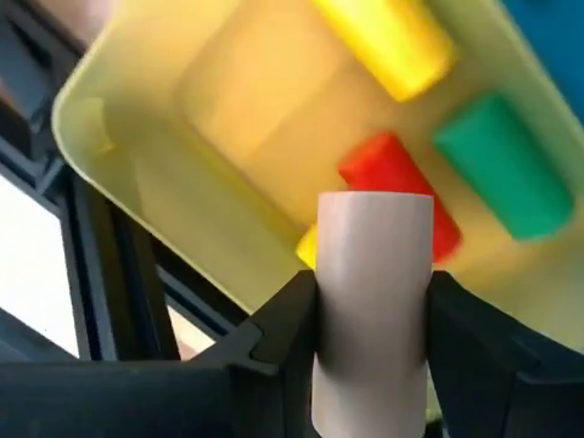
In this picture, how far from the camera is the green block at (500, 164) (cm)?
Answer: 14.9 centimetres
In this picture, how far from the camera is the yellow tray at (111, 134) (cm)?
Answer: 15.3 centimetres
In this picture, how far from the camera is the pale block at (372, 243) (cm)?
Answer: 8.6 centimetres
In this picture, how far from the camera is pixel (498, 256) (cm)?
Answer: 19.8 centimetres
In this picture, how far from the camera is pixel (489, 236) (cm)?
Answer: 19.4 centimetres
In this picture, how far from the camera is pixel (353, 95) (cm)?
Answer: 17.5 centimetres
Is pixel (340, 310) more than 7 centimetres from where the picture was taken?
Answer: yes
